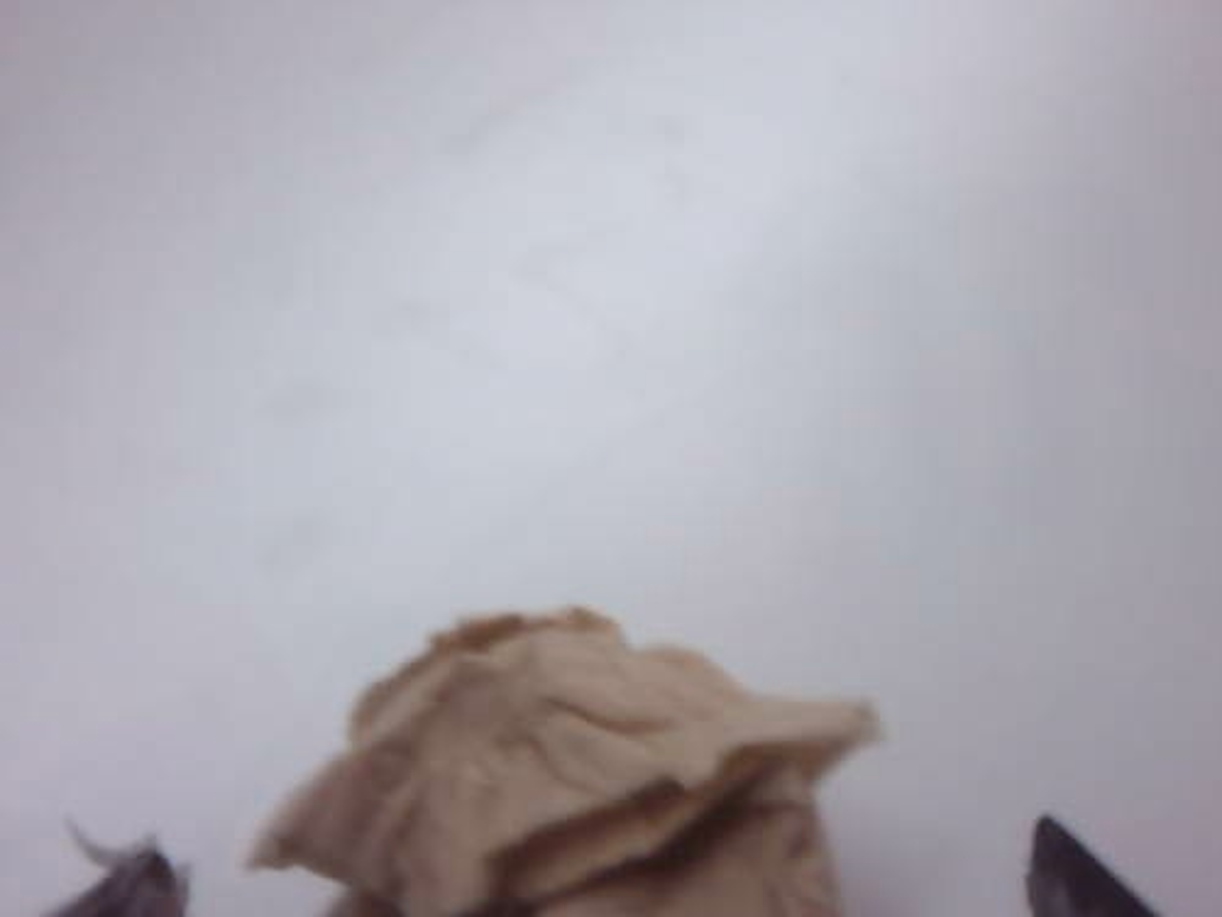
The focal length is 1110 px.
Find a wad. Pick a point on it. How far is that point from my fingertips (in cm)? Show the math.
Where the fingertips would meet: pixel (596, 875), depth ≈ 9.5 cm
Wad: pixel (587, 783), depth ≈ 12.2 cm
Forward = object depth − fingertip depth = 12.2 − 9.5 = 2.7 cm
Right of the fingertips ≈ -0.4 cm
Down from the fingertips ≈ 0.1 cm
Straight-line distance = √(forward² + right² + down²) = √(2.7² + (-0.4)² + 0.1²) = 2.7 cm
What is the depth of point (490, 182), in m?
0.219
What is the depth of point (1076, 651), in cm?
18.9
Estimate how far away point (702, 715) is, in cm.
12.8
